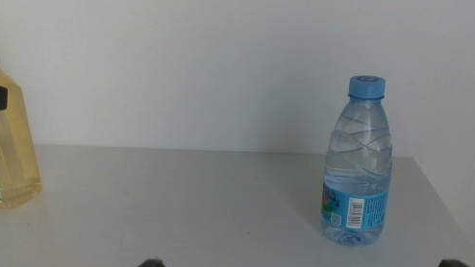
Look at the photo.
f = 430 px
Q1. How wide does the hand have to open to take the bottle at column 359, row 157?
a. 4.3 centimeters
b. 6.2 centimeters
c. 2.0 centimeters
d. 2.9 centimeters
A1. b

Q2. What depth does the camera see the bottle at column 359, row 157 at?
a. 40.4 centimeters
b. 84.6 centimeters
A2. a

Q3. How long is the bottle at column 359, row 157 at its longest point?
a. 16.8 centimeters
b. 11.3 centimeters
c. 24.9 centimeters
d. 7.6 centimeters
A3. a

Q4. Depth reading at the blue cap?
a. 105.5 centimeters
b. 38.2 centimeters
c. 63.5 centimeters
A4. b

